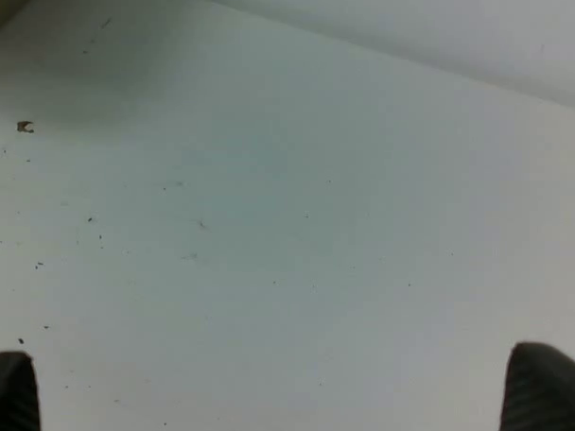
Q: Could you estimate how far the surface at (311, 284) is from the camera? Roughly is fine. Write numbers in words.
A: Thirty-eight centimetres.
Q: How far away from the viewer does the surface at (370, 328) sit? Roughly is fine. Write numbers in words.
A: Thirty-six centimetres.
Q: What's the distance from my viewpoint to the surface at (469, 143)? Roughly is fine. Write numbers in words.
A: Fifty-one centimetres.
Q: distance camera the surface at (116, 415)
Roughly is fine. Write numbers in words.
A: Thirty centimetres.
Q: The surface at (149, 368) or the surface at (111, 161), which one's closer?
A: The surface at (149, 368).
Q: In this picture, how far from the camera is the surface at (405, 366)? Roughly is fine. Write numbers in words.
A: Thirty-five centimetres.
